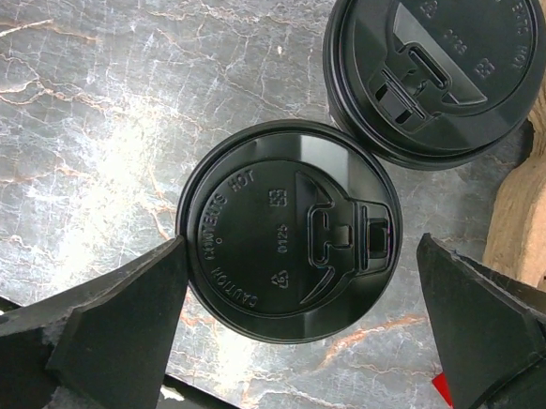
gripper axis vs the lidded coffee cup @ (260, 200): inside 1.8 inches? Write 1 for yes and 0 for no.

1

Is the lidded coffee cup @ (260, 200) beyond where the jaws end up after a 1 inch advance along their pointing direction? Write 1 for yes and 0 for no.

0

